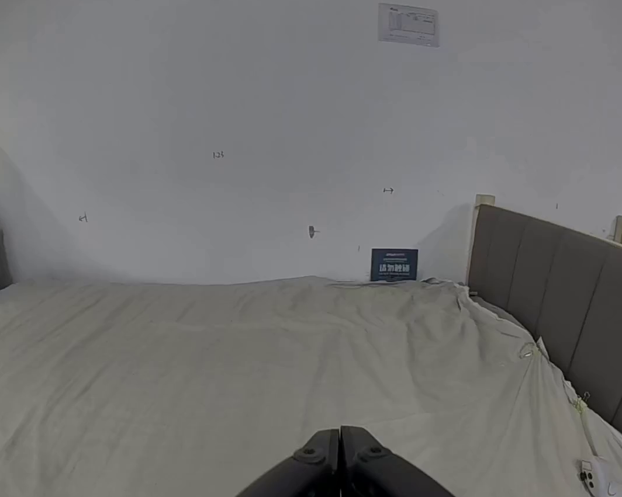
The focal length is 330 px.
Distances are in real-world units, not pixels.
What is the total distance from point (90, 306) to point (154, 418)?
66.3 centimetres

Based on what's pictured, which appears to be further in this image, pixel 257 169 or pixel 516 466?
pixel 257 169

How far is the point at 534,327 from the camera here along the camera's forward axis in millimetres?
648

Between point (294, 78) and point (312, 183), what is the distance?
38.8 centimetres

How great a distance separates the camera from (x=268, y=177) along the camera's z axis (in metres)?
1.18

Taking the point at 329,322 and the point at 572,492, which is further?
the point at 329,322

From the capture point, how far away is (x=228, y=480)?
0.38 metres

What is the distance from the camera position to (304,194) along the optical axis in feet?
3.89

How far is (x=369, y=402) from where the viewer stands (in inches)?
20.84

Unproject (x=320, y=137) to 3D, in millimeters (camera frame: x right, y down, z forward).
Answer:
(29, -393, 1138)

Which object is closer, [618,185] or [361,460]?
[361,460]

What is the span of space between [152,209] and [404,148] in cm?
96.9

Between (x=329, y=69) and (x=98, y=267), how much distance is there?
1219 millimetres

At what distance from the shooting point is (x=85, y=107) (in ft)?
3.68

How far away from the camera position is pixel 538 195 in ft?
3.73

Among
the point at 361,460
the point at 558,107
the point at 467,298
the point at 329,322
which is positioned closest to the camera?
the point at 361,460

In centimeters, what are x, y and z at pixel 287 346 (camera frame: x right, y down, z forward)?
(-5.6, 21.9, 72.9)

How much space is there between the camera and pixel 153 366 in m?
0.64

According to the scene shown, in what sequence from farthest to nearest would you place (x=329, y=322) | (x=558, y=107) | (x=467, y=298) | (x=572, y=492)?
1. (x=558, y=107)
2. (x=467, y=298)
3. (x=329, y=322)
4. (x=572, y=492)

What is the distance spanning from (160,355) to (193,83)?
0.95 m

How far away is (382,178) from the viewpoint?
1.16m

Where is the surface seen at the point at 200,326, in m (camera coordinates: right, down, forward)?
(-0.294, 0.200, 0.833)

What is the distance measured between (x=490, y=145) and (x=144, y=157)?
4.313ft
